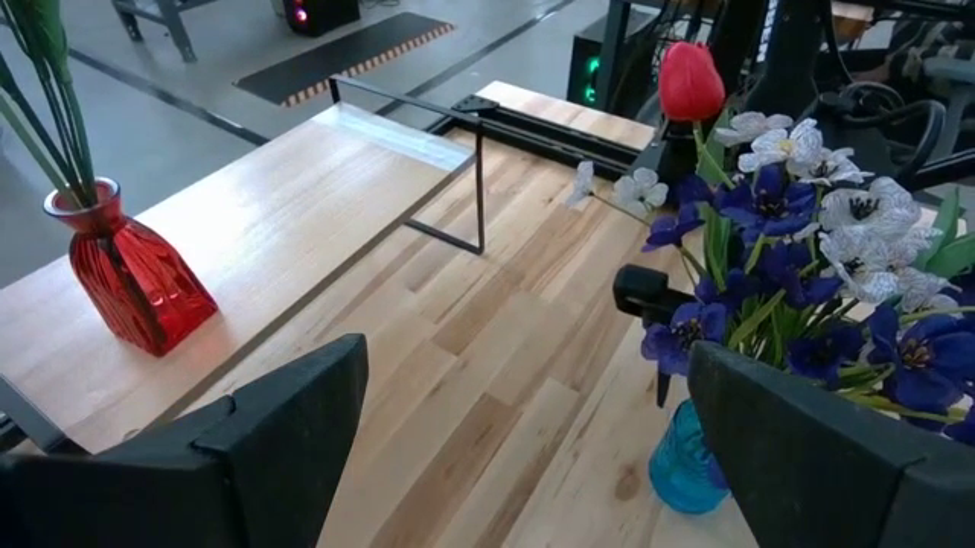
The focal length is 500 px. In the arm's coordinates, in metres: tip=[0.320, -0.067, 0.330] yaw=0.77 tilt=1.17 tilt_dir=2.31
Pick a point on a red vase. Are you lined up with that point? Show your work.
Red vase: at (130, 282)
Where the gripper would land if lowered vertically: below the picture
Offset right in the picture: about -0.227 m
Offset up in the picture: about 0.154 m
Picture right, in the arm's axes = (cos(yaw), sin(yaw)) = (cos(0.77), sin(0.77)) = (0.718, 0.696)
Picture up, in the arm's axes = (-sin(yaw), cos(yaw)) = (-0.696, 0.718)
Move = offset right * picture right + offset up * picture up = -0.227 * (0.718, 0.696) + 0.154 * (-0.696, 0.718) = (-0.270, -0.047) m
Goal = tip + move = (0.320, -0.067) + (-0.270, -0.047) = (0.050, -0.114) m
Distance to move = sqrt((-0.270)^2 + (-0.047)^2) = 0.274 m
Lined up (within 0.02 m)? 0.274 >= 0.02, so no
